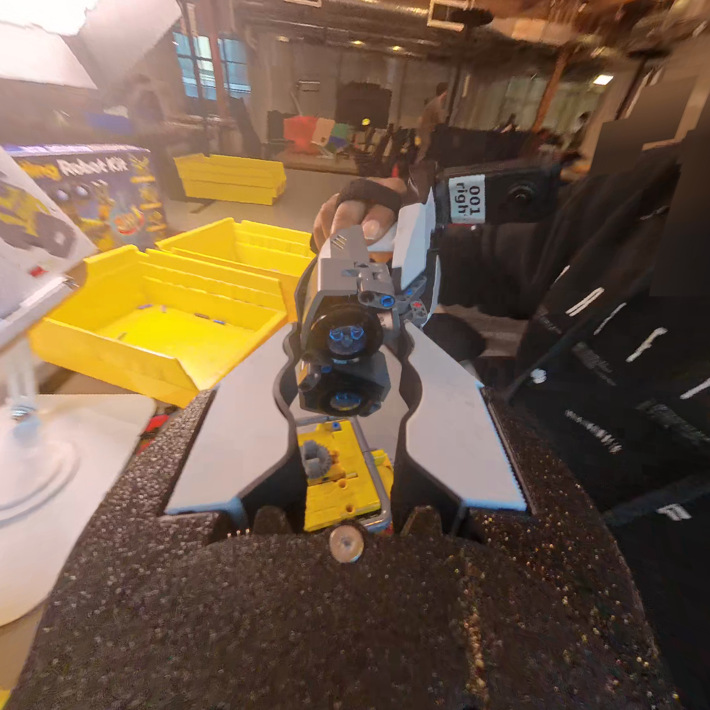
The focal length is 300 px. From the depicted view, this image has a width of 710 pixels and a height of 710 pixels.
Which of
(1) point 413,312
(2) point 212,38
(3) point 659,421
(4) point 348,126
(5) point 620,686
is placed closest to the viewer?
(5) point 620,686

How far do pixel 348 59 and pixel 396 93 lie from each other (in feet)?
2.666

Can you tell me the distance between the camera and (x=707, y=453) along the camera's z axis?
0.197 metres

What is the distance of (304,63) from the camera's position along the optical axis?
4242 mm

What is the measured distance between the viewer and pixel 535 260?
0.387 m

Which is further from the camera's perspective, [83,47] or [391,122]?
[391,122]

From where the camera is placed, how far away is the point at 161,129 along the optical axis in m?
0.688

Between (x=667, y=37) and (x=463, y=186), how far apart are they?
23.010 ft

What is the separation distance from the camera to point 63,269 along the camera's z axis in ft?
0.926

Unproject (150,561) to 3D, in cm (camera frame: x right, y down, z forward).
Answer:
(-3.6, 3.7, 5.3)

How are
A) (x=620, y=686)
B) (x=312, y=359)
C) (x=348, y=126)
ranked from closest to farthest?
(x=620, y=686), (x=312, y=359), (x=348, y=126)

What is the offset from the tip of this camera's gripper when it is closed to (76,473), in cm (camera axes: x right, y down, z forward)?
(-28.0, 13.4, 14.7)

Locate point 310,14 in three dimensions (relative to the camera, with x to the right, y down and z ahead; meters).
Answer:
(-0.600, -4.576, 4.009)

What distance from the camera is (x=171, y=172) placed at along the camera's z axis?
0.895 m

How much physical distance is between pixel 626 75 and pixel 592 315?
22.934 ft

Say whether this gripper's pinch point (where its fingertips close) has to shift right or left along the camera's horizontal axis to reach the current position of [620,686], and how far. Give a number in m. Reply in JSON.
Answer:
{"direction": "right", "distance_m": 0.034}

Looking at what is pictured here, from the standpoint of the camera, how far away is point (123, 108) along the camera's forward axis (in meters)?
0.545

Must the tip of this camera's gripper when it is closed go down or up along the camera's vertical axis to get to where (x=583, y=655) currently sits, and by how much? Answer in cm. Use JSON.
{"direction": "down", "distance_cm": 5.5}

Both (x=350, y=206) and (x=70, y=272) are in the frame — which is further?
(x=70, y=272)

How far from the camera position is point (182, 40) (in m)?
3.622

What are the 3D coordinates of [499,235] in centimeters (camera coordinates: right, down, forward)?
(20.0, -16.5, 41.3)

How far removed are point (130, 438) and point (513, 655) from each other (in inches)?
15.93

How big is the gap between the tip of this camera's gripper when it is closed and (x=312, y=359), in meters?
0.037

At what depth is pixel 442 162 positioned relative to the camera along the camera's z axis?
134.2cm

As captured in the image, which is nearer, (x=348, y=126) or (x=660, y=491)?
(x=660, y=491)

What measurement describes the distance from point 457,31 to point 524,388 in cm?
627.2

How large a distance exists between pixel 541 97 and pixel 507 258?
21.936 ft
